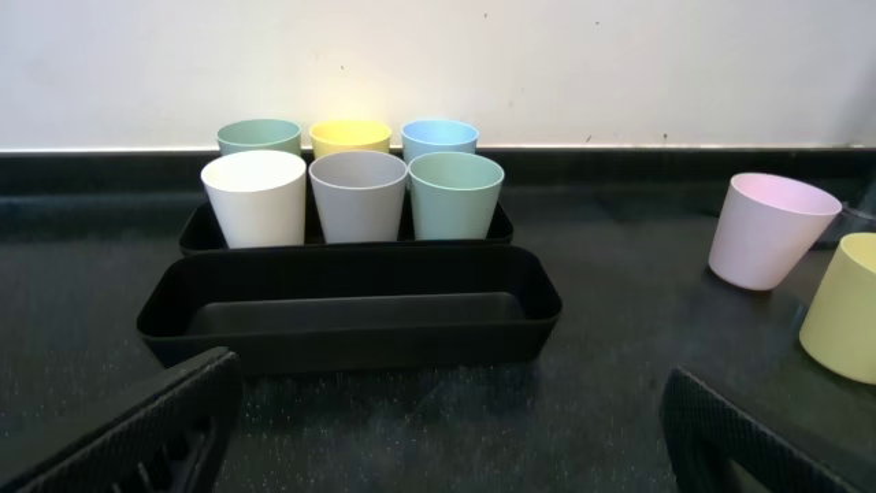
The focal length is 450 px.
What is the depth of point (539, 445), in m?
0.253
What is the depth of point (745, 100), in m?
0.531
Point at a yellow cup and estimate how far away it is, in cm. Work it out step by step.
Location: (847, 307)
Edge pixels: (837, 248), (837, 373)
Apparent size = 373 - 248 = 125 px
True size ≈ 8.7 cm
Depth = focal length * true size / apparent size = 450 * 8.7 / 125 = 31.3 cm
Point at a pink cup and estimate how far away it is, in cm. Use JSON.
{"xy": [769, 229], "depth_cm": 35.4}
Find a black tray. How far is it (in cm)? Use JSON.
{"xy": [351, 308], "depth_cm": 34.5}
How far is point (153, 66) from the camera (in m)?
0.445
